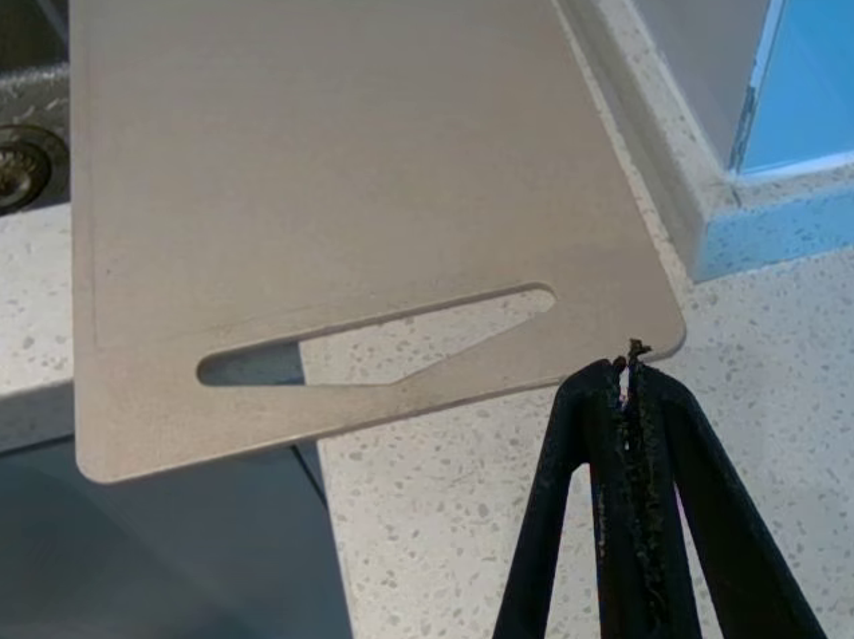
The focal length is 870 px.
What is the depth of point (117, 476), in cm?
33.0
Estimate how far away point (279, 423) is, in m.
0.342
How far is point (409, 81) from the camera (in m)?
0.425
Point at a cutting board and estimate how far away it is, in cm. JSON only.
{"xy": [349, 173], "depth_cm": 39.9}
